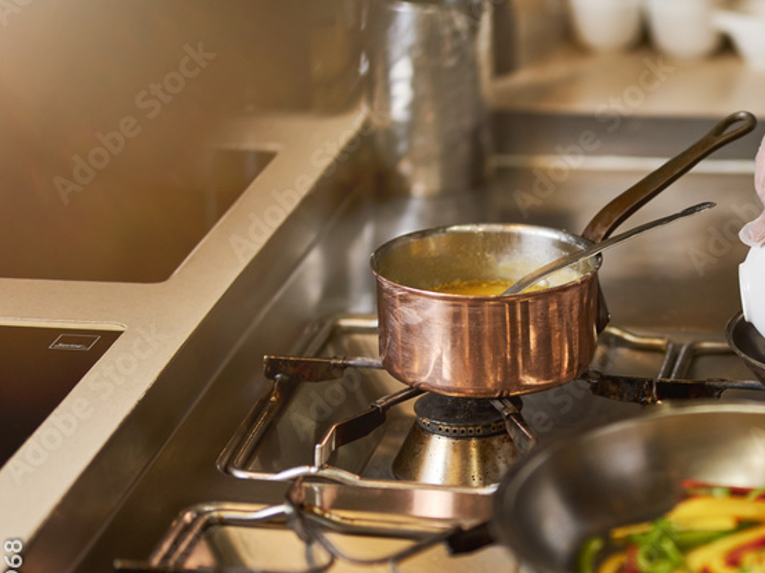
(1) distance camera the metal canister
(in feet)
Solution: 5.4
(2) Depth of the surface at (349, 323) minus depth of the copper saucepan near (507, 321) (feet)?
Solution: 0.7
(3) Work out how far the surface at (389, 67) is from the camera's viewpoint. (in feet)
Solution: 5.4
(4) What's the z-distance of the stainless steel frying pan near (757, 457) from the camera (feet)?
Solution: 3.9
